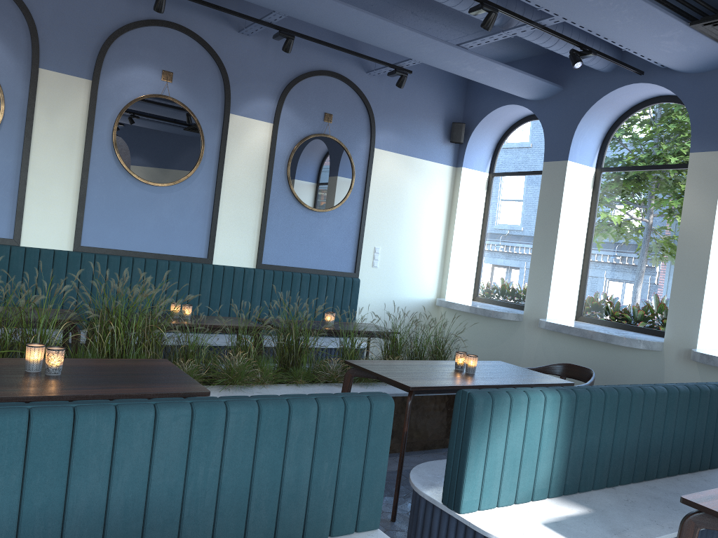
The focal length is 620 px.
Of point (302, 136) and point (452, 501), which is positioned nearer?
point (452, 501)

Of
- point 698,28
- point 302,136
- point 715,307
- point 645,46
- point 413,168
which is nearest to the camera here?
point 698,28

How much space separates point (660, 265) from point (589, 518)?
13.5 ft

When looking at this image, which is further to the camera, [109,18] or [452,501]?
[109,18]

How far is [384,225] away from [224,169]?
6.80ft

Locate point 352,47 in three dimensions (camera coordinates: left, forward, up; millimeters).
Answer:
(75, 6956, 2475)

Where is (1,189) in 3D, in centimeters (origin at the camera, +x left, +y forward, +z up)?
(301, 522, 67)

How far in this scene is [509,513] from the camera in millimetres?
2627

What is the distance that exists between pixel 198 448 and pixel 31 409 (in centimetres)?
48

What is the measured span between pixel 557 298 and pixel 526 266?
94 cm

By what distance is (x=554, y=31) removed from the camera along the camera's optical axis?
5158 millimetres

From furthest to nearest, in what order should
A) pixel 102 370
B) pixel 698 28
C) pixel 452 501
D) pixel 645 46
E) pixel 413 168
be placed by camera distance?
pixel 413 168, pixel 645 46, pixel 698 28, pixel 102 370, pixel 452 501

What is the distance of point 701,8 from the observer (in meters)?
5.34

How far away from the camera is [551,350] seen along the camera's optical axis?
649cm

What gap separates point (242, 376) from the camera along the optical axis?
4.07 m

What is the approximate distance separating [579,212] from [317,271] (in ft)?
9.60

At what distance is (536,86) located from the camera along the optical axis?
21.5 feet

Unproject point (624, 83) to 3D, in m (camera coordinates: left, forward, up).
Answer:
(-2.58, 6.05, 1.81)

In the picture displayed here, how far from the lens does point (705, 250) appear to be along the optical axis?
5262mm

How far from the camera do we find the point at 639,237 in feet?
20.7

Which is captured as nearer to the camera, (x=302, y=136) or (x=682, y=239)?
(x=682, y=239)

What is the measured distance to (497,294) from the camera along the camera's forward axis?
7.86 metres

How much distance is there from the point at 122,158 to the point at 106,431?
4487 millimetres
